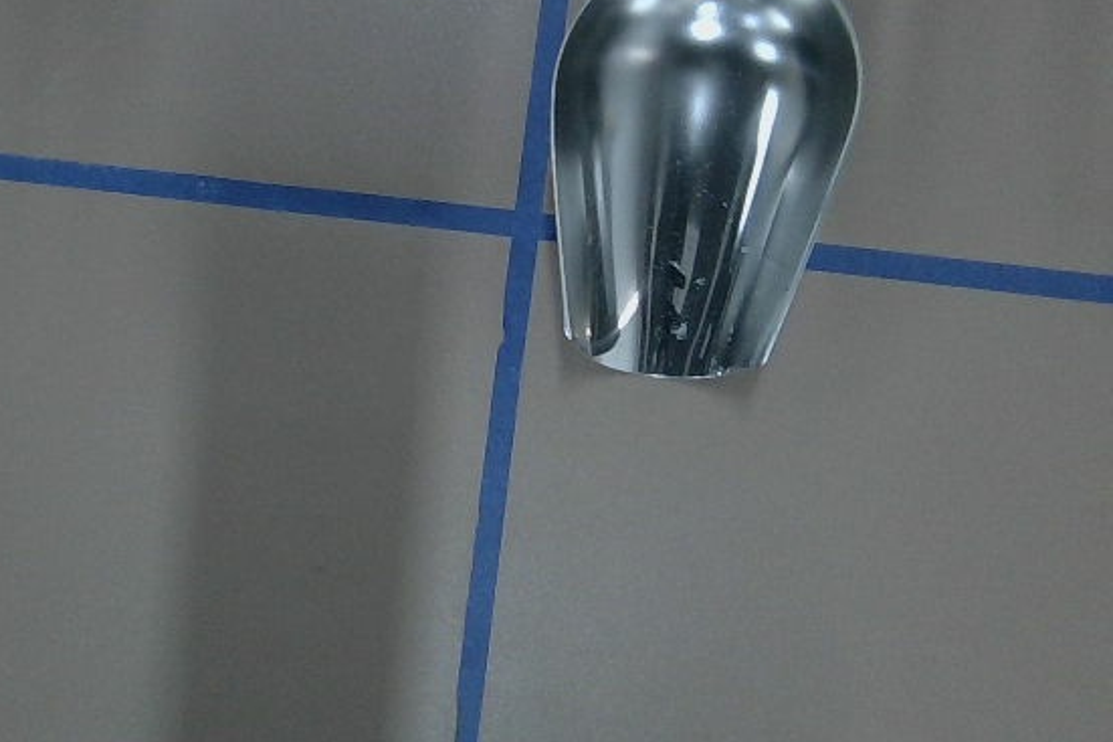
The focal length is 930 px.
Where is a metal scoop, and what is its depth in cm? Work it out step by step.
Pixel: (707, 180)
Edge pixels: (552, 91), (859, 91)
Span in pixels = 859 - 552 = 307 px
Physical span ≈ 9.9 cm
Depth = focal length * physical span / span in pixels = 930 * 9.9 / 307 = 30.0 cm
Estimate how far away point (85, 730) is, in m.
0.363
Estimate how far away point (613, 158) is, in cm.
31.1
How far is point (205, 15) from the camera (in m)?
0.352
